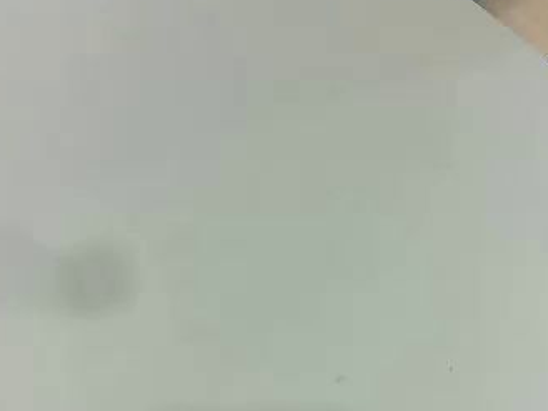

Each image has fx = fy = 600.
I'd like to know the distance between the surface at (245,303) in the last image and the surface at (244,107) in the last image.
9.2 cm
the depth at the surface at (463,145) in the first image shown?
30.0 cm
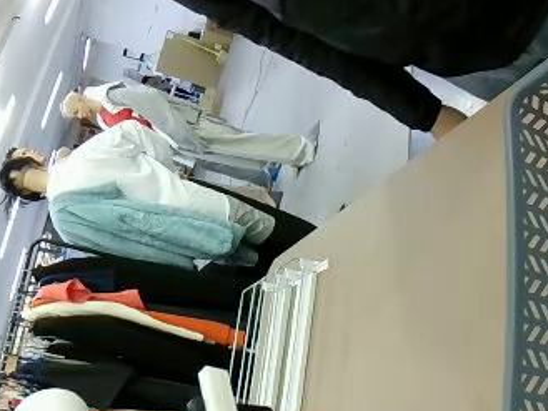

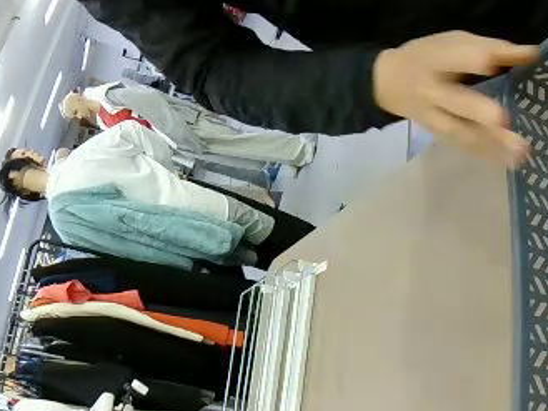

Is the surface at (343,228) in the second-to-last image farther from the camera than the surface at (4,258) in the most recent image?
no
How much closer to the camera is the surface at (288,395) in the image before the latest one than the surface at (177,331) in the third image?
82.1 cm
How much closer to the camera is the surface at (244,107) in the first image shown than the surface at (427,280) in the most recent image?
46.8 cm
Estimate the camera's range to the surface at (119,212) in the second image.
198.0 cm
